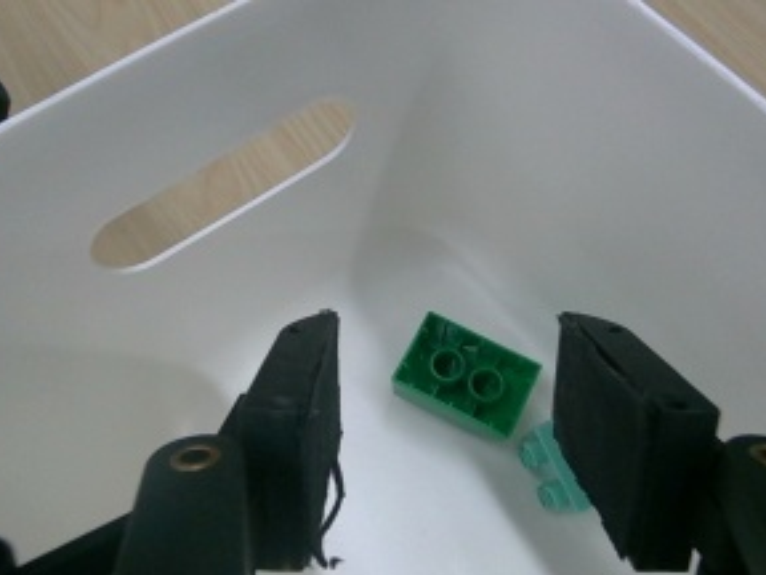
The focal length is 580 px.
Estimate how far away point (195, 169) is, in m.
0.151
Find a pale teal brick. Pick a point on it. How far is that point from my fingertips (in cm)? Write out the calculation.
Where the fingertips would meet: at (443, 353), depth ~ 11.2 cm
Pale teal brick: at (549, 469), depth ~ 21.3 cm
Ahead = object depth - fingertip depth = 21.3 - 11.2 = 10.1 cm
Right of the fingertips ~ 4.7 cm
Down from the fingertips ~ 4.9 cm
Distance = sqrt(ahead**2 + right**2 + down**2) = sqrt(10.1**2 + 4.7**2 + 4.9**2) = 12.2 cm
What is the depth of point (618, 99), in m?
0.139
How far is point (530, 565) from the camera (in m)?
0.215
